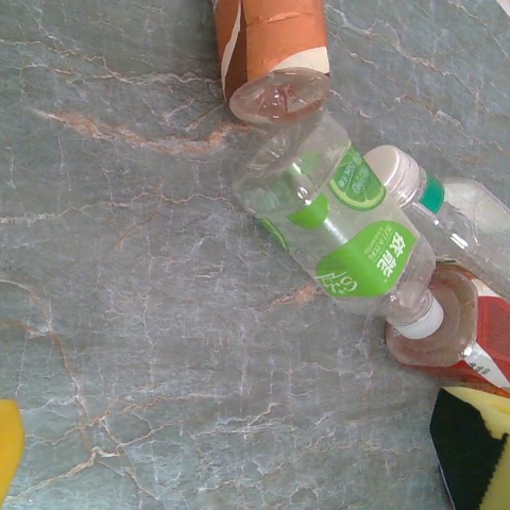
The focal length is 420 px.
find the forward offset of the green-labelled bottle at pixel column 342, row 223 from the fingertips along the approach axis
In millimeters, please. Reply in plain English. -> Depth-wise, along the approach, the green-labelled bottle at pixel column 342, row 223 lies in front of the fingers by 131 mm.
What's the sideways correction so the jaws line up with the green-labelled bottle at pixel column 342, row 223? In millimeters, please. Reply in plain English. -> The left-right offset of the green-labelled bottle at pixel column 342, row 223 with respect to the end effector is 59 mm to the right.
gripper axis vs the orange-labelled bottle at pixel column 273, row 48: inside 38 mm? Write 1 for yes and 0 for no. -> 0
What lateral offset separates the red-labelled bottle at pixel column 480, row 335 from the gripper's fingertips? In millimeters, please. Reply in plain English. -> Relative to the jaws, the side-to-side position of the red-labelled bottle at pixel column 480, row 335 is 156 mm to the right.
Which way, and how far, should the hand shift sideways to be centered on the white cap at pixel column 395, row 174? In millimeters, please. Reply in plain English. -> For the fingers to line up with the white cap at pixel column 395, row 174, the hand should shift 102 mm to the right.
